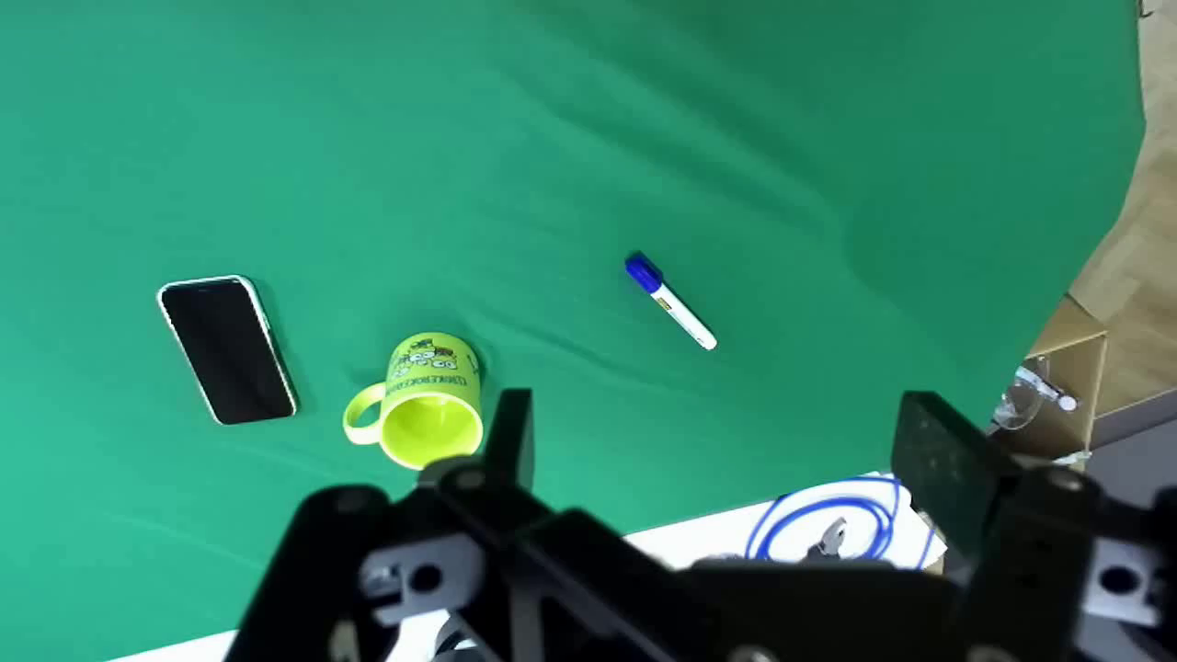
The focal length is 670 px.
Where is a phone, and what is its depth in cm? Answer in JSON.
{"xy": [229, 348], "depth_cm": 59.5}
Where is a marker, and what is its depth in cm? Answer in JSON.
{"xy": [670, 302], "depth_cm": 63.9}
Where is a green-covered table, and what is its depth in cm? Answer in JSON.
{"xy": [919, 166], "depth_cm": 62.7}
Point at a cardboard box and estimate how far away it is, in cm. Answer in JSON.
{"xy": [1075, 378], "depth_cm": 137.0}
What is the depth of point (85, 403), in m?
0.601
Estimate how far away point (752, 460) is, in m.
0.802
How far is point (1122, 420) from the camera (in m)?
2.245
